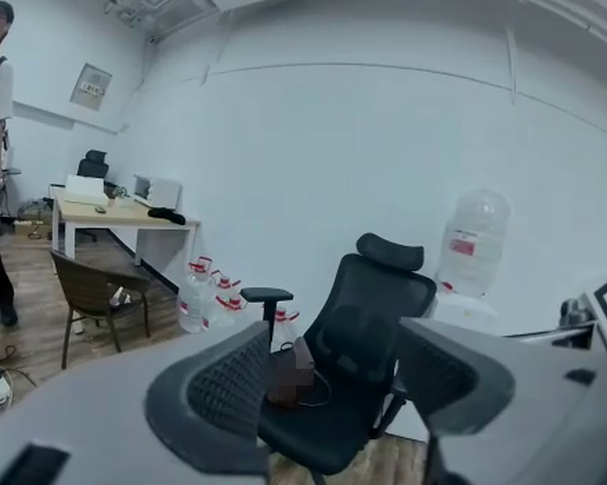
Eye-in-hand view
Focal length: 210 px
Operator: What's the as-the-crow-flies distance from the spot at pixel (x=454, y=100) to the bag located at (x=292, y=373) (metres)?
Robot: 1.589
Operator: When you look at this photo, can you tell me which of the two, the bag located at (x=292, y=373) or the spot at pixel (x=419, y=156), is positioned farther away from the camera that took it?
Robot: spot at pixel (x=419, y=156)
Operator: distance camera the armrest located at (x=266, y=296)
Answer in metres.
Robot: 0.782
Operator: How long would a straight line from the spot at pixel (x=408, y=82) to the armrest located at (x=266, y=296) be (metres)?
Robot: 1.454
